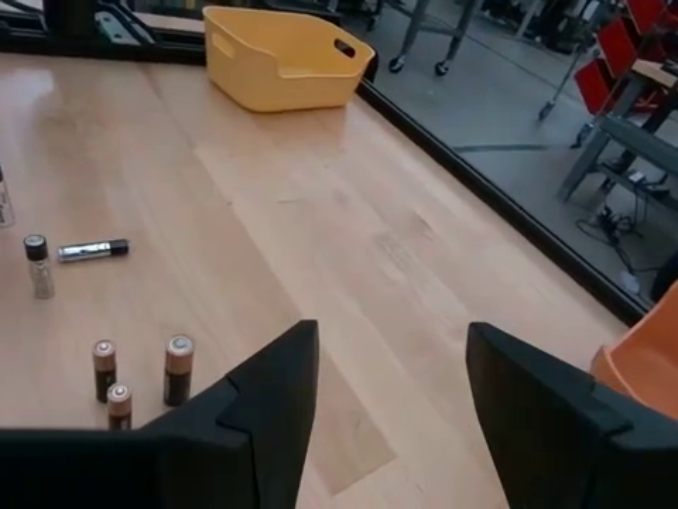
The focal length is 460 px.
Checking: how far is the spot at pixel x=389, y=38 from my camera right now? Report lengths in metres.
Close to 4.210 metres.
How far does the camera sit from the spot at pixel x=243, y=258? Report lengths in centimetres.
Approximately 36.2 centimetres.
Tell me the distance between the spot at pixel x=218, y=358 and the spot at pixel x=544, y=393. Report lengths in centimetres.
~24.5 centimetres
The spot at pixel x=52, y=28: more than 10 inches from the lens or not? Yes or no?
Yes
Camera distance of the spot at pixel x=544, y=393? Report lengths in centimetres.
The depth is 7.0 centimetres.
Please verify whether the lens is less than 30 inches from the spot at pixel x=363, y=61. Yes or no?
Yes
